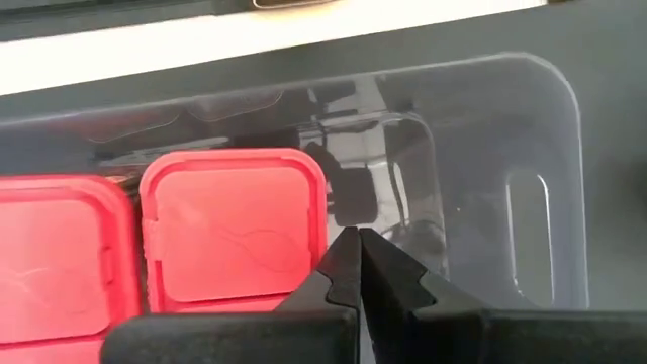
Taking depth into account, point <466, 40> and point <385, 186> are 9 cm apart.
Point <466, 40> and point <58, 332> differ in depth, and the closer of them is point <58, 332>.
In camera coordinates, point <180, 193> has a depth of 10 cm.
